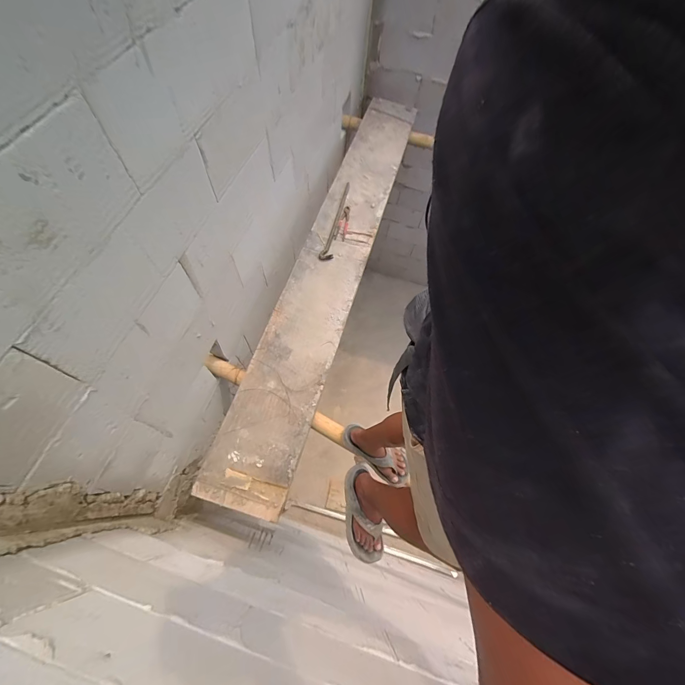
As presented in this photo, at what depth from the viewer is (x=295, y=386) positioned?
4.184 feet

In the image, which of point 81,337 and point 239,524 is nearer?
point 81,337

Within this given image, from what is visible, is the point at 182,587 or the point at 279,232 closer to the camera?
the point at 182,587

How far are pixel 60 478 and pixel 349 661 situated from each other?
2.384 ft

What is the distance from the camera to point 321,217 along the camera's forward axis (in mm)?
1664

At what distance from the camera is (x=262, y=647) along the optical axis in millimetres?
563

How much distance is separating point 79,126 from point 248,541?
144.1 cm

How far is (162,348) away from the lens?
96.7 centimetres

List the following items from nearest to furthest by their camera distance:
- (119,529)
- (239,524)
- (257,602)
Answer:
(257,602) → (119,529) → (239,524)

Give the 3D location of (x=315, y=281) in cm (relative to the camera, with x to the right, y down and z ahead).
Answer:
(-12.8, -28.9, 152.3)

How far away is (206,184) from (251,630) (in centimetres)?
108.1

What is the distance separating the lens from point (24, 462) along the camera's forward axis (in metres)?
0.623

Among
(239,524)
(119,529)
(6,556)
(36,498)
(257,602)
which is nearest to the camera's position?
(6,556)

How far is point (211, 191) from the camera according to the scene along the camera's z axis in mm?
977

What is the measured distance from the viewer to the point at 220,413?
149.2 centimetres

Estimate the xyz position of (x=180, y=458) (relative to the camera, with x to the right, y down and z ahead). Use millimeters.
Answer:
(-642, 460, 1272)

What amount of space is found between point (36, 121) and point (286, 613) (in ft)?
3.451

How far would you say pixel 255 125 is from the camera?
3.554ft

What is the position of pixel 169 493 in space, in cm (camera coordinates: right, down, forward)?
(-67.8, 59.3, 125.9)

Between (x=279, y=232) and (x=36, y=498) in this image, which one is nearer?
(x=36, y=498)

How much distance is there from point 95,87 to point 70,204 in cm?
20.3

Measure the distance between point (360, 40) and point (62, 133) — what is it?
202.4 cm

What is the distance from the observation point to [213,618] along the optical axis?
596 millimetres
